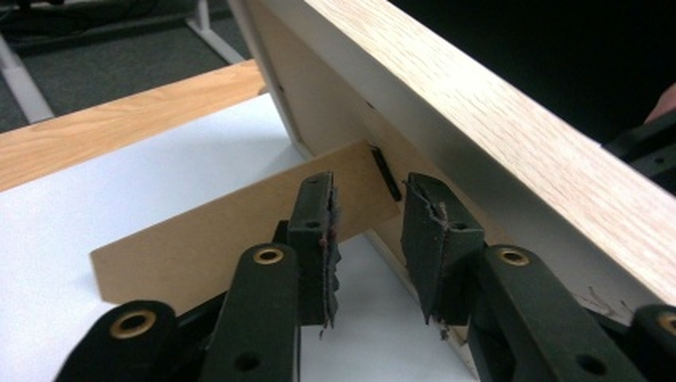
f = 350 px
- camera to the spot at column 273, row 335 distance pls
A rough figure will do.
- Around 5cm
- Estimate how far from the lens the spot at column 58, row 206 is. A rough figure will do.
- Around 26cm
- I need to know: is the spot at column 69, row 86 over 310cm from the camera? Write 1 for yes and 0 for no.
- 0
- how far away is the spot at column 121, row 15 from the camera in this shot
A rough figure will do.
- Around 163cm
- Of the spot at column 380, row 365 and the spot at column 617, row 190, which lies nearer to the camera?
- The spot at column 617, row 190
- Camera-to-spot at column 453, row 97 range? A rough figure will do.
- Around 9cm
